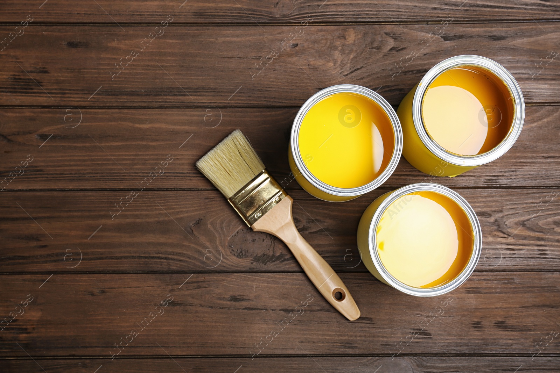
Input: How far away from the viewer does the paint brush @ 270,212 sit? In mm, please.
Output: ~396 mm
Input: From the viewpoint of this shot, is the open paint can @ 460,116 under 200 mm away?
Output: no
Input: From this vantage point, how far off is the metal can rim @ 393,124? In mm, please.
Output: ~364 mm
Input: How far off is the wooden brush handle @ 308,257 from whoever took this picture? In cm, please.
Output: ~40.1 cm
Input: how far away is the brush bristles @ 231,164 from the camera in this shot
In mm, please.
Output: ~400 mm
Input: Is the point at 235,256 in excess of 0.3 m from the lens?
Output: yes
